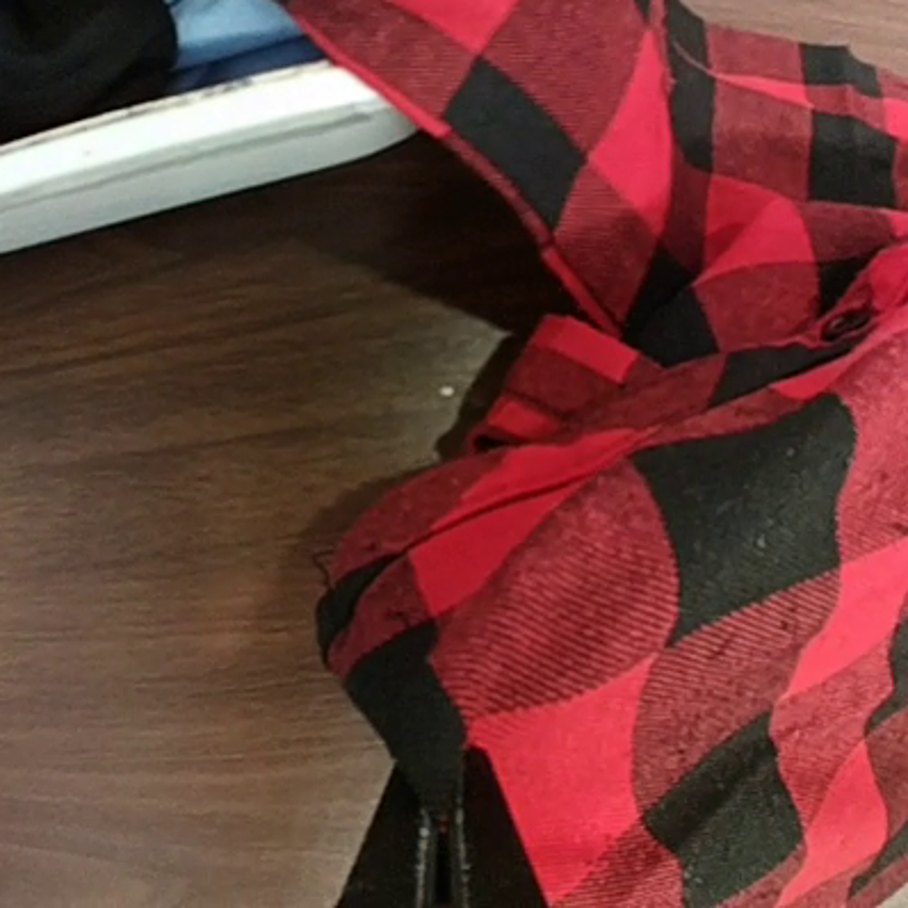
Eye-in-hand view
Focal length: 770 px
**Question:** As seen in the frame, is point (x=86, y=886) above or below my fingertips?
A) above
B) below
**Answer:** B

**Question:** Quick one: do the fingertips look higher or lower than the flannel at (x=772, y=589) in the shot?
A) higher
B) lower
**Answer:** B

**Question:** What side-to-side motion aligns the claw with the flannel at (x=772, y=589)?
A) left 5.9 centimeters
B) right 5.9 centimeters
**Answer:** B

